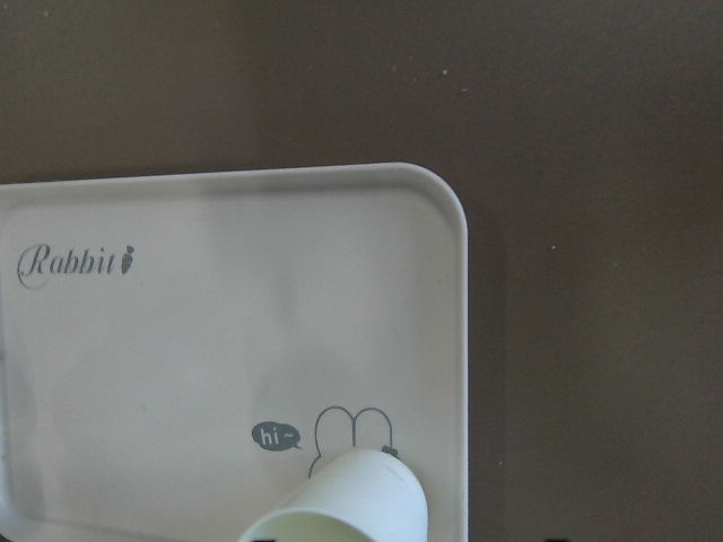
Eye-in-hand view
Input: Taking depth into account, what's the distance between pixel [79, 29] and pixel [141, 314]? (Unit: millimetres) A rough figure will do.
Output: 171
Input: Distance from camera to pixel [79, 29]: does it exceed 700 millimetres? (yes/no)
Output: no
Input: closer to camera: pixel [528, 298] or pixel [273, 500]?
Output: pixel [528, 298]
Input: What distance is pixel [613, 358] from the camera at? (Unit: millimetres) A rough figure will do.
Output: 239
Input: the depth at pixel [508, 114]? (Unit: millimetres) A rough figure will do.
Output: 245
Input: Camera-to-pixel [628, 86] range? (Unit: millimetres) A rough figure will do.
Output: 231
